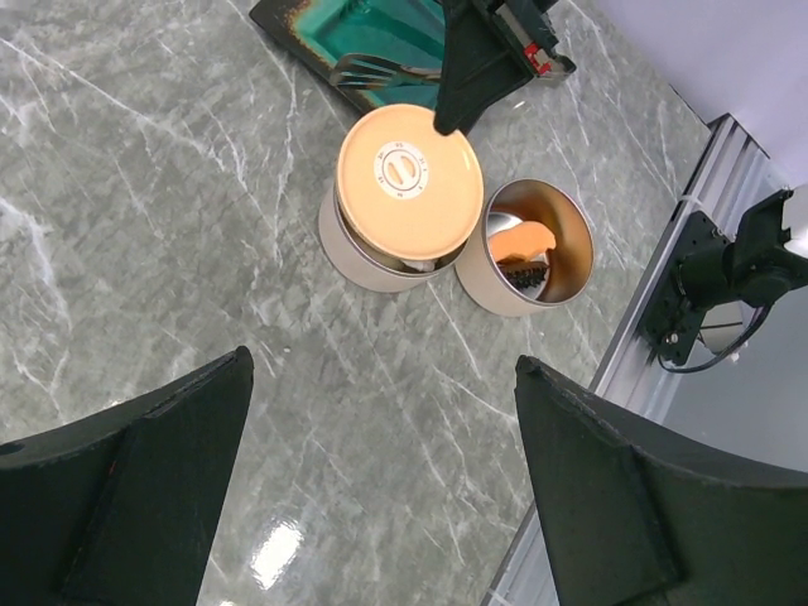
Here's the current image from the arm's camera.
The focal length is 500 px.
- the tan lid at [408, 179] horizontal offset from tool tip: Right: 0.7cm.
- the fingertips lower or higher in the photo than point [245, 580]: Higher.
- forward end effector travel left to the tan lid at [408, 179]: 22.0cm.
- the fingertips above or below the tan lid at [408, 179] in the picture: Below.
